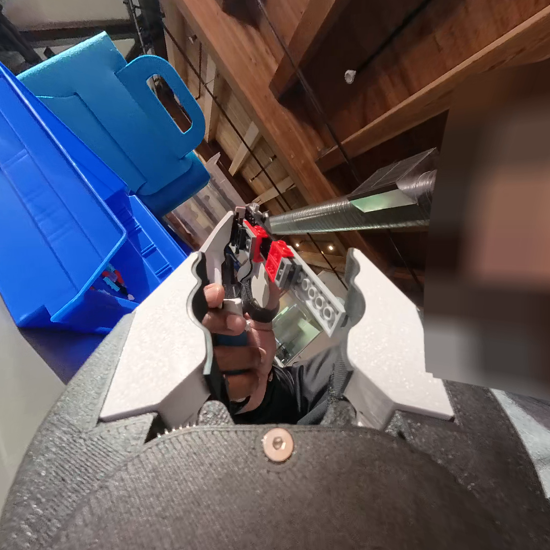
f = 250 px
foreground pick, the surface at [322, 78] vs the surface at [38, 378]:
the surface at [38, 378]
d(the surface at [127, 2], the surface at [423, 157]):
5.82 m
the surface at [127, 2] vs the surface at [255, 222] nearer:
the surface at [255, 222]
the surface at [255, 222] to the surface at [316, 124] dist:
4.37 m
the surface at [423, 157] depth (from camera):
2.00 m
the surface at [316, 124] distance from lens:
3.86 m
depth to the surface at [210, 357]:
0.07 m
d(the surface at [38, 378], the surface at [210, 357]):
0.17 m
